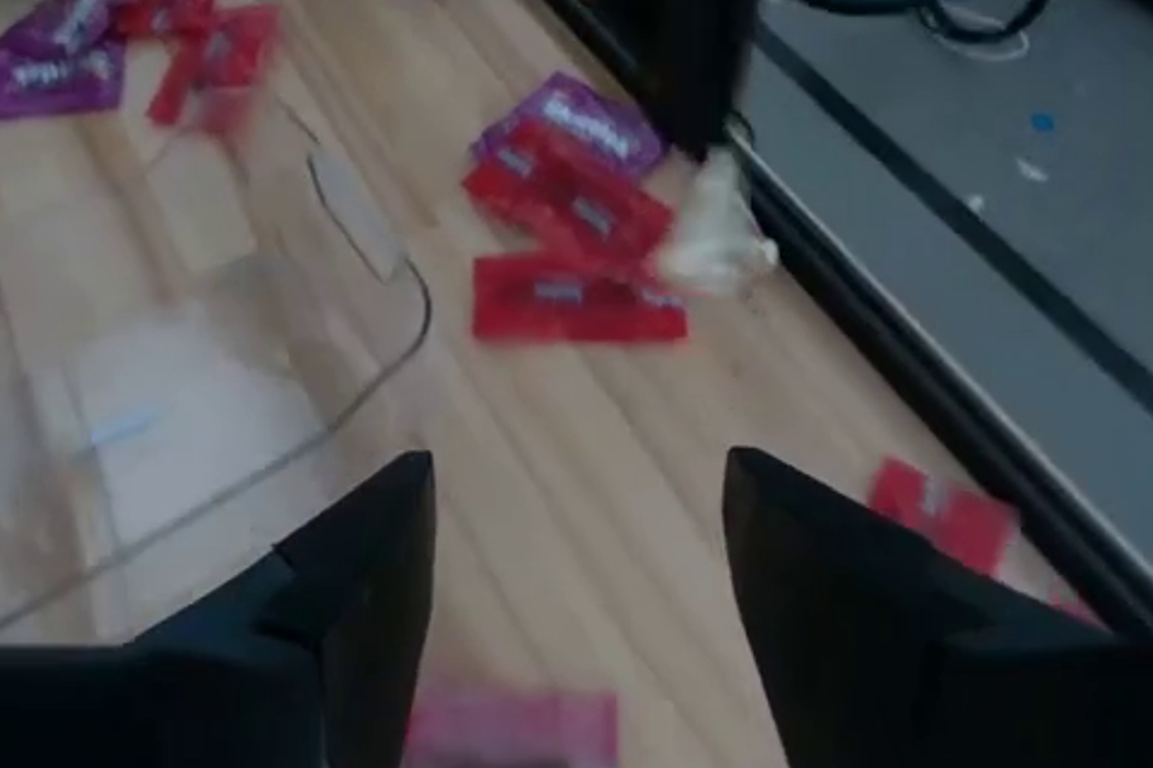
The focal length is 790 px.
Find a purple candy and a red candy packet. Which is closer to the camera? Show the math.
Purple candy: pixel (34, 87), depth ≈ 49.8 cm
Red candy packet: pixel (542, 299), depth ≈ 41.6 cm
Comparison: 41.6 < 49.8
Closer: red candy packet
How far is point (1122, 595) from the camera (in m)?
0.334
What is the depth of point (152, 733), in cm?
3.7
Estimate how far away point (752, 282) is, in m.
0.432
